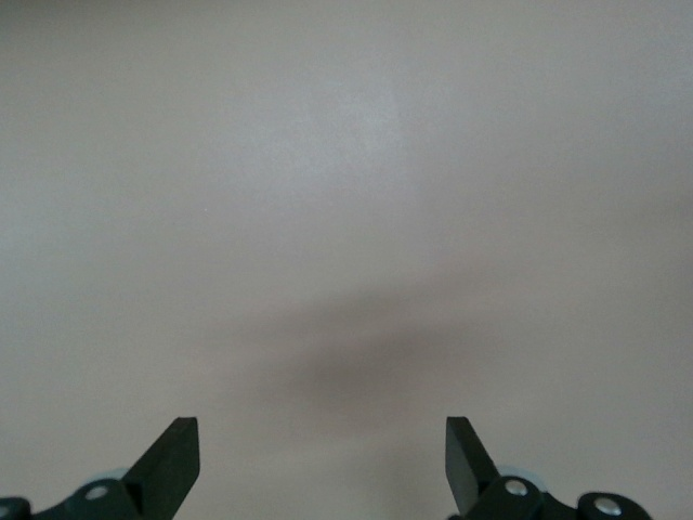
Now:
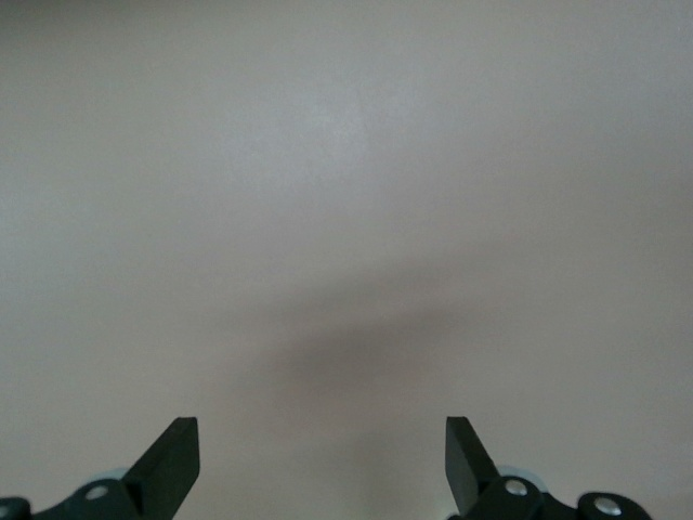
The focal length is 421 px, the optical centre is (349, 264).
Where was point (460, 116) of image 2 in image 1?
[499, 108]
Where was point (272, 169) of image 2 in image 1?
[300, 156]
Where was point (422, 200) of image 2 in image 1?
[456, 195]
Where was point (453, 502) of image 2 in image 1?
on the gripper
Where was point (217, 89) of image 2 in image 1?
[247, 70]
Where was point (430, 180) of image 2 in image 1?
[465, 174]
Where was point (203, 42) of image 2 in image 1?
[235, 22]
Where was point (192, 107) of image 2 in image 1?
[220, 88]
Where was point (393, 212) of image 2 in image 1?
[425, 206]
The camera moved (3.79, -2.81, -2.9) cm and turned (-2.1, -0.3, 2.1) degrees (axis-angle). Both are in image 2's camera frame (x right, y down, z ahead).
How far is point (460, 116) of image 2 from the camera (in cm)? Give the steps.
In image 1: (499, 108)
Lens distortion: small
Corrected for the turn = (499, 108) rotated by (2.1, 0.3, -2.1) degrees = (498, 84)
Parallax in x = 498 - 460 = 38 px
Pixels from centre = 498 - 349 = 149 px
Depth = (focal length × move right - pixels from centre × move ahead) / parallax = (421 × 3.79 - 149 × (-2.9)) / 38 = (1595.59 - (-432.1)) / 38 = 2027.69 / 38 = 53.4 cm
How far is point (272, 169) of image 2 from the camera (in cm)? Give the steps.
In image 1: (300, 156)
Lens distortion: small
Corrected for the turn = (300, 156) rotated by (2.1, 0.3, -2.1) degrees = (298, 141)
Parallax in y = 141 - 169 = -28 px
Pixels from centre = 141 - 264 = -123 px
Depth = (focal length × move down - pixels from centre × move ahead) / parallax = (421 × (-2.81) - (-123) × (-2.9)) / (-28) = (-1183.01 - 356.7) / (-28) = -1539.71 / (-28) = 55.0 cm
